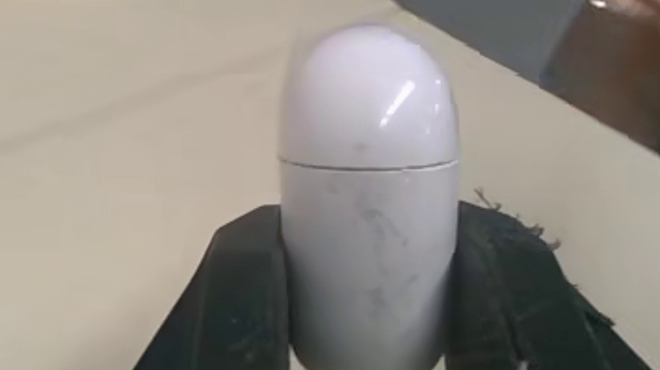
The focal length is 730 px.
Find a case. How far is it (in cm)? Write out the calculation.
Location: (365, 205)
Endpoints: (281, 211), (456, 211)
Size in pixels = 456 - 281 = 175 px
True size: about 1.9 cm
Depth = focal length * true size / size in pixels = 730 * 1.9 / 175 = 7.9 cm
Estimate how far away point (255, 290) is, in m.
0.073
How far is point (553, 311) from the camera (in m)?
0.068
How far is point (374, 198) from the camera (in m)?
0.074
